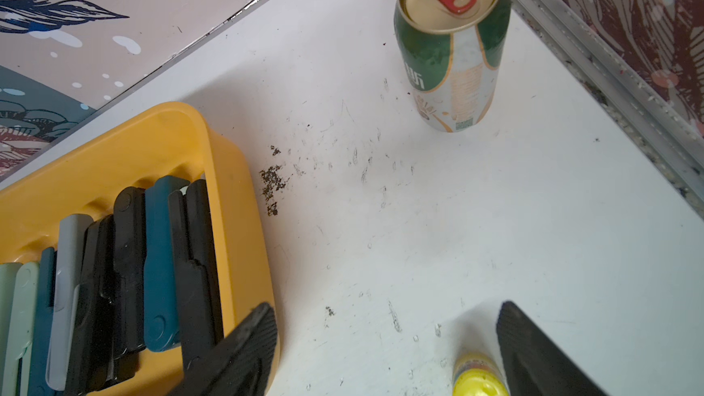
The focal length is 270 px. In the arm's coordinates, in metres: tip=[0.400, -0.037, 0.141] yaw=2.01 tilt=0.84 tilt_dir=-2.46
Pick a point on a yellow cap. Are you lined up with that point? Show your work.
Yellow cap: pixel (478, 389)
Spot straight below the gripper: (431, 288)
Gap right in the image ≈ 0.029 m
Gap up in the image ≈ -0.047 m
Image right, in the arm's axes = (cos(yaw), sin(yaw)) = (cos(2.01), sin(2.01)) = (-0.425, 0.905)
Image up, in the arm's axes = (-sin(yaw), cos(yaw)) = (-0.905, -0.425)
Move = gap right * image right + gap up * image up = 0.029 * (-0.425, 0.905) + (-0.047) * (-0.905, -0.425) = (0.030, 0.046) m
Target = tip + move = (0.400, -0.037) + (0.030, 0.046) = (0.430, 0.009) m
Length of the move = sqrt(0.030^2 + 0.046^2) = 0.055 m
Lined up (within 0.02 m)? 0.055 >= 0.02, so no
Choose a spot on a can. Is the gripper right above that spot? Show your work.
Can: pixel (451, 14)
Spot straight below the gripper: (431, 288)
Gap right in the image ≈ 0.030 m
Gap up in the image ≈ 0.128 m
Image right, in the arm's axes = (cos(yaw), sin(yaw)) = (cos(2.01), sin(2.01)) = (-0.425, 0.905)
Image up, in the arm's axes = (-sin(yaw), cos(yaw)) = (-0.905, -0.425)
Move = gap right * image right + gap up * image up = 0.030 * (-0.425, 0.905) + 0.128 * (-0.905, -0.425) = (-0.129, -0.027) m
Target = tip + move = (0.400, -0.037) + (-0.129, -0.027) = (0.271, -0.064) m
Length of the move = sqrt((-0.129)^2 + (-0.027)^2) = 0.132 m
Lined up (within 0.02 m)? 0.132 >= 0.02, so no
